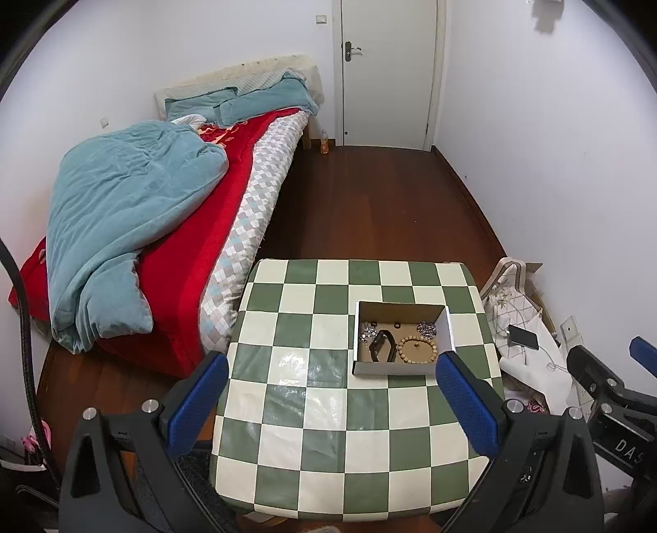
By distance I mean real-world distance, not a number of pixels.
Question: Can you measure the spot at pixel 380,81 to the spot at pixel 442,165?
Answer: 0.95 metres

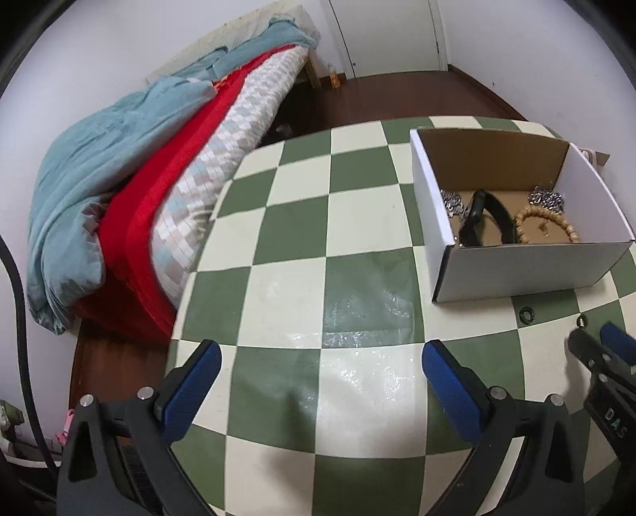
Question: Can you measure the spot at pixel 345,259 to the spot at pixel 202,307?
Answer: 0.15 metres

